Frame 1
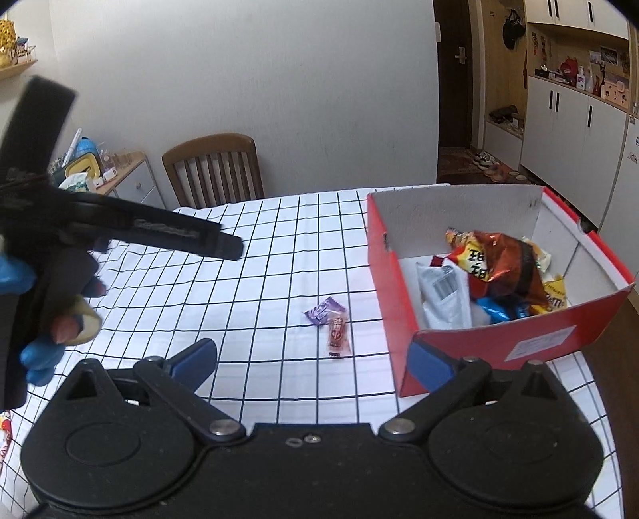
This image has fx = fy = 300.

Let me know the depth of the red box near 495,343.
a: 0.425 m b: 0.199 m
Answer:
b
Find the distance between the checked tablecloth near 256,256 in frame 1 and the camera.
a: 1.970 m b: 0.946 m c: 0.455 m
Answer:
c
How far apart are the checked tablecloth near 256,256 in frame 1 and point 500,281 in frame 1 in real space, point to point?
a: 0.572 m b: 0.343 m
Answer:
b
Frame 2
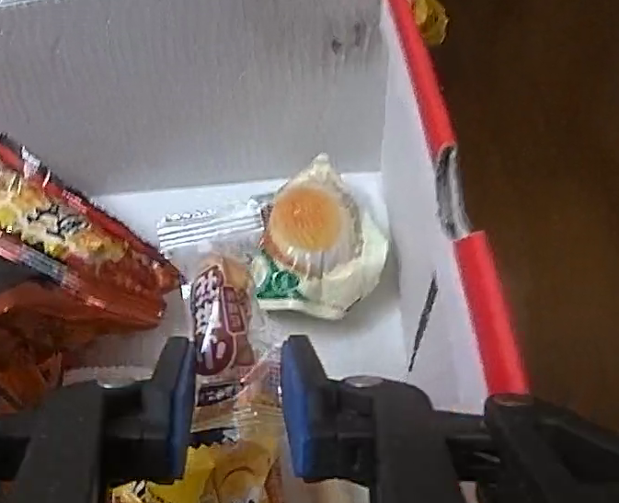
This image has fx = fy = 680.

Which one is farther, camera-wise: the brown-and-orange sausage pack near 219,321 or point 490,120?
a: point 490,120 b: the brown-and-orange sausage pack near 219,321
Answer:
a
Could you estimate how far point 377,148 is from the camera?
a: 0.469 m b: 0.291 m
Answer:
b
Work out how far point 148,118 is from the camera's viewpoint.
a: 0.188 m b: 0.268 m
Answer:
b
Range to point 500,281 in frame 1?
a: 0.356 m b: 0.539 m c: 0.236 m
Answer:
c
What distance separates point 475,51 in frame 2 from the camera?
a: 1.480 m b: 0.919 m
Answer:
a
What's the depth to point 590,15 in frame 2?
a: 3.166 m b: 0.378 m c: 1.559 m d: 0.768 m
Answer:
c
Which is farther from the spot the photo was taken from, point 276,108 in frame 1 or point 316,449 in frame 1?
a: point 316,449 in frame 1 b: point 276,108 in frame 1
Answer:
b
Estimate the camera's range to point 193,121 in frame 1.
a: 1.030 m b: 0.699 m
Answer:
a
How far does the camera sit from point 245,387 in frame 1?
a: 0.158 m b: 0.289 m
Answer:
b
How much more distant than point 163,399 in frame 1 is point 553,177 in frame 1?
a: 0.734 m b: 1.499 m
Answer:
b
